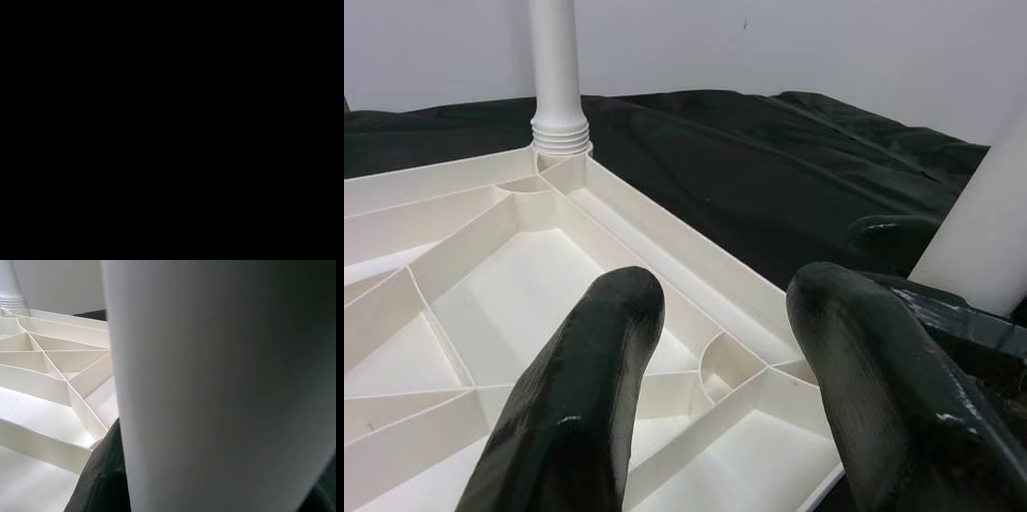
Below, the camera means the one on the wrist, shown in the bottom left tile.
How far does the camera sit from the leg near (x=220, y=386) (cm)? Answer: Its depth is about 6cm.
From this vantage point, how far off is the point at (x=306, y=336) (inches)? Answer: About 2in from the camera.
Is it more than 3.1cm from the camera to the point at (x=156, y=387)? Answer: yes
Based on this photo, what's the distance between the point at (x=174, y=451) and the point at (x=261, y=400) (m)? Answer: Roughly 0.03m in a straight line.
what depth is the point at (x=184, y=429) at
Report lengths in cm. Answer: 6cm.
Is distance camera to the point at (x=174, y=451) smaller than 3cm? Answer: no
